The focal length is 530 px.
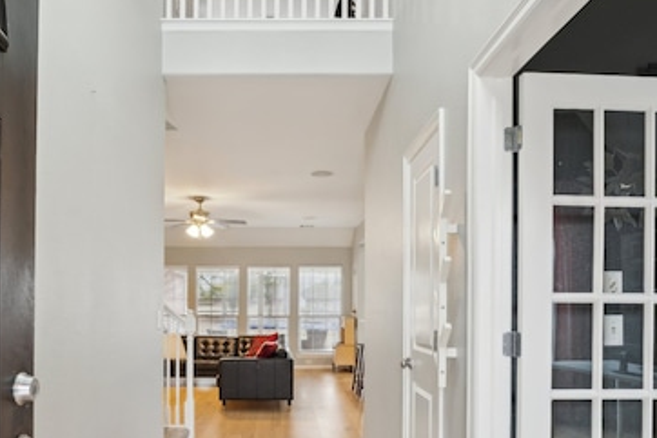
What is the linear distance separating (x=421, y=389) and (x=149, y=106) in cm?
227

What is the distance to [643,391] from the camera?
6.61ft

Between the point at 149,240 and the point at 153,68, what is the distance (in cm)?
108

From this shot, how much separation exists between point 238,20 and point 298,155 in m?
1.93

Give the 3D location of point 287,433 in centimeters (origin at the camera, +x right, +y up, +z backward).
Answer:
(-41, -213, -506)

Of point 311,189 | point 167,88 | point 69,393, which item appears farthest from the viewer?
point 311,189

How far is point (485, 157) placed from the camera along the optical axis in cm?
205

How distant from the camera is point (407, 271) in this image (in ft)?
10.5

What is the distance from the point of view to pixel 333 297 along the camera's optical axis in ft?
36.1

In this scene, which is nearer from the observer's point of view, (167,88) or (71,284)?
(71,284)

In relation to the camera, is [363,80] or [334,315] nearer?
[363,80]

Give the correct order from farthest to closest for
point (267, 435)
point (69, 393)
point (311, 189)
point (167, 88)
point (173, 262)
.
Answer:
point (173, 262)
point (311, 189)
point (267, 435)
point (167, 88)
point (69, 393)

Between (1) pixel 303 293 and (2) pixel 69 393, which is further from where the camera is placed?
(1) pixel 303 293

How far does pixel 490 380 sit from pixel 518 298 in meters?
0.32

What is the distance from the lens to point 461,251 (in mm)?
2185

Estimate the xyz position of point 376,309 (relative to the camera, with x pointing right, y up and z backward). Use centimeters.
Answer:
(37, -74, -425)

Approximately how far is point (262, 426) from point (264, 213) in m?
4.11

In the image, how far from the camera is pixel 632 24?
2.36 m

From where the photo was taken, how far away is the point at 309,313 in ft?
35.8

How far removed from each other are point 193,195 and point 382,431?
4.44 meters

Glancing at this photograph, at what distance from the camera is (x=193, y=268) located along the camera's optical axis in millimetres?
10803

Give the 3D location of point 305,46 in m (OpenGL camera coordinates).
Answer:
(-0.17, 1.12, -3.68)

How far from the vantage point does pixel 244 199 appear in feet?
24.6
